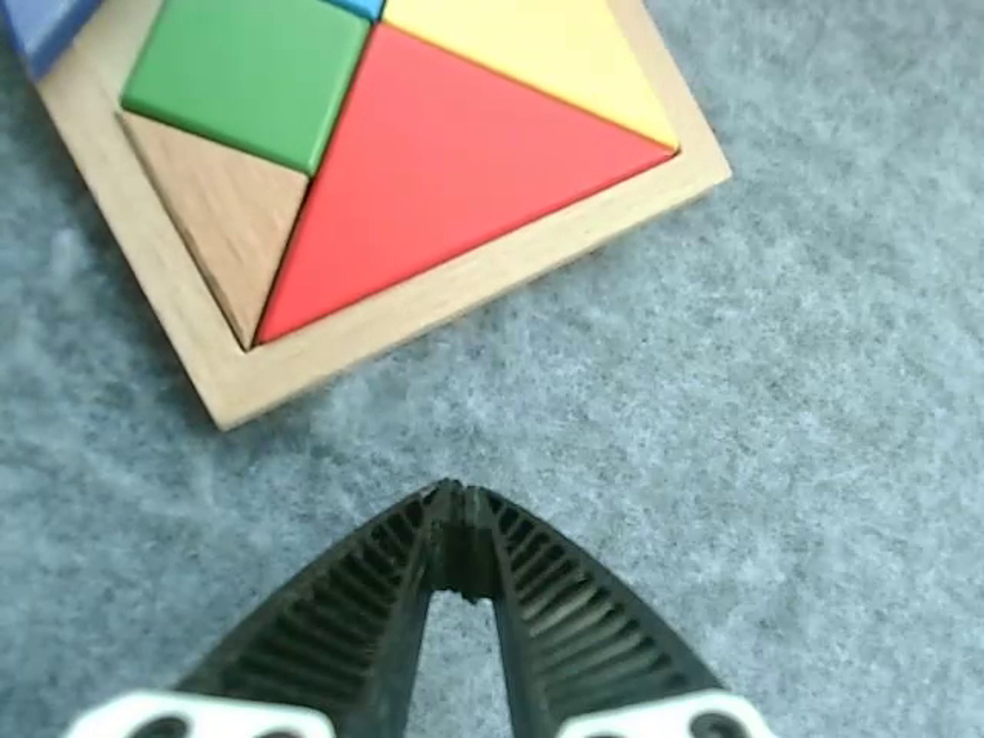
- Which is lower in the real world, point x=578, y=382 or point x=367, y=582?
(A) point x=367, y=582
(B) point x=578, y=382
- (B)
